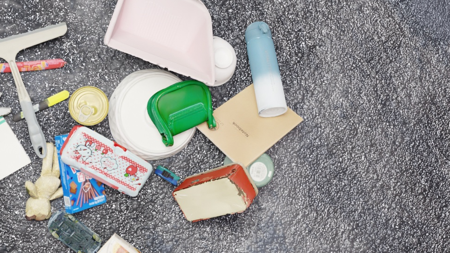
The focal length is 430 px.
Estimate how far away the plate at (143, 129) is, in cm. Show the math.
Edge pixels: (153, 68), (152, 160)
Real size across the line of sight ≈ 20.1 cm
Size in the image = √((153 - 152)² + (160 - 68)²) = 92 px
Depth = focal length · real size / size in the image = 430 · 20.1 / 92 = 93.9 cm
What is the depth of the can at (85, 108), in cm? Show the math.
Edge pixels: (68, 105), (108, 105)
Real size across the line of sight ≈ 8.1 cm
Size in the image = 108 - 68 = 40 px
Depth = focal length · real size / size in the image = 430 · 8.1 / 40 = 87.1 cm
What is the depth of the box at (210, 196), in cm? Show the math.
Edge pixels: (178, 205), (253, 182)
Real size across the line of sight ≈ 16.4 cm
Size in the image = √((253 - 178)² + (205 - 182)²) = 78 px
Depth = focal length · real size / size in the image = 430 · 16.4 / 78 = 90.4 cm
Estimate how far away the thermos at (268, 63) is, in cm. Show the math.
Edge pixels: (255, 21), (274, 116)
Real size across the line of sight ≈ 22.0 cm
Size in the image = √((274 - 255)² + (116 - 21)²) = 97 px
Depth = focal length · real size / size in the image = 430 · 22.0 / 97 = 97.5 cm
